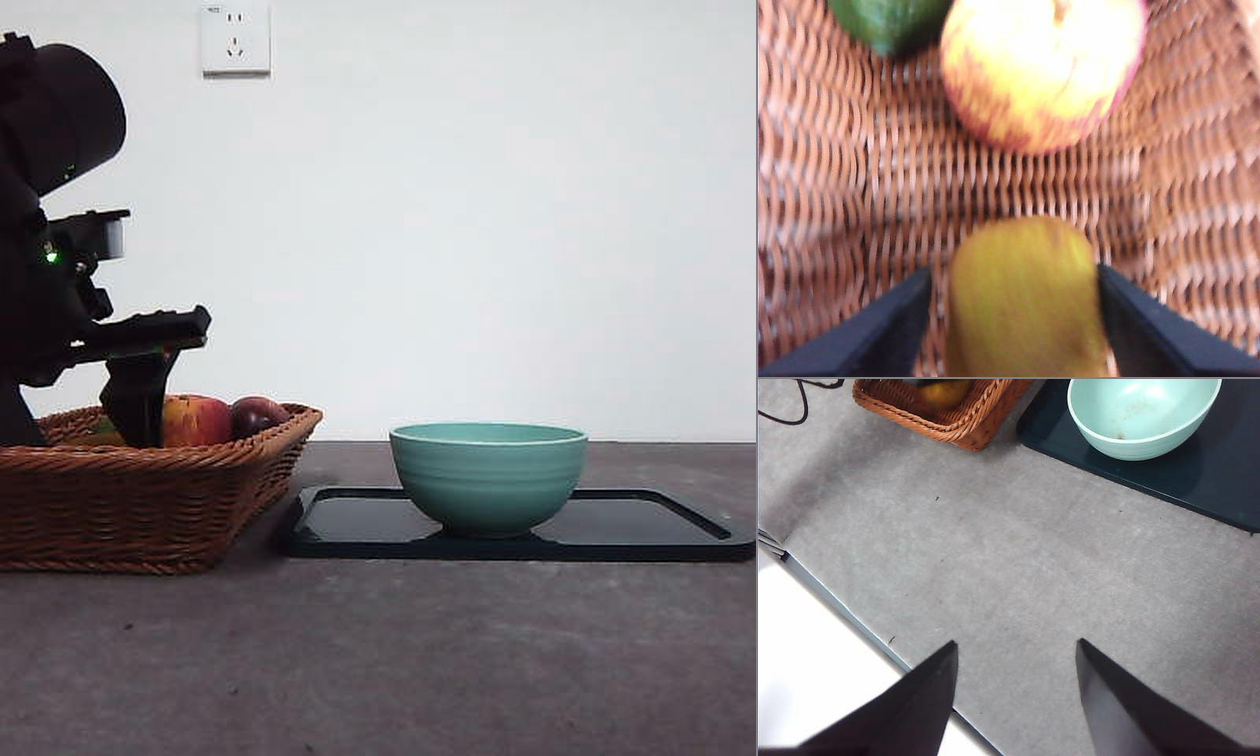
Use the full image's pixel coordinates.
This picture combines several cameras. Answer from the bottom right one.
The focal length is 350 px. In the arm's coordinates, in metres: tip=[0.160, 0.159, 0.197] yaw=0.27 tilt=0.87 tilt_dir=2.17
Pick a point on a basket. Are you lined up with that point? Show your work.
Basket: pixel (970, 422)
Where the gripper would land if it went straight down: (1096, 697)
Gap right in the picture ≈ -0.085 m
Gap up in the picture ≈ 0.238 m
Picture right, in the arm's axes = (cos(yaw), sin(yaw)) = (cos(0.27), sin(0.27)) = (0.964, 0.267)
Picture up, in the arm's axes = (-sin(yaw), cos(yaw)) = (-0.267, 0.964)
Move = gap right * picture right + gap up * picture up = -0.085 * (0.964, 0.267) + 0.238 * (-0.267, 0.964) = (-0.145, 0.207) m
Target = tip + move = (0.160, 0.159) + (-0.145, 0.207) = (0.015, 0.366) m
Length of the move = sqrt((-0.145)^2 + 0.207^2) = 0.253 m
Lined up (within 0.02 m)? 0.253 >= 0.02, so no
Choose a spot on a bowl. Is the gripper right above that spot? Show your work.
Bowl: pixel (1141, 413)
Where the gripper would land if it went straight down: (1096, 697)
Gap right in the picture ≈ 0.068 m
Gap up in the picture ≈ 0.256 m
Picture right, in the arm's axes = (cos(yaw), sin(yaw)) = (cos(0.27), sin(0.27)) = (0.964, 0.267)
Picture up, in the arm's axes = (-sin(yaw), cos(yaw)) = (-0.267, 0.964)
Move = gap right * picture right + gap up * picture up = 0.068 * (0.964, 0.267) + 0.256 * (-0.267, 0.964) = (-0.003, 0.265) m
Target = tip + move = (0.160, 0.159) + (-0.003, 0.265) = (0.157, 0.424) m
Length of the move = sqrt((-0.003)^2 + 0.265^2) = 0.265 m
Lined up (within 0.02 m)? 0.265 >= 0.02, so no
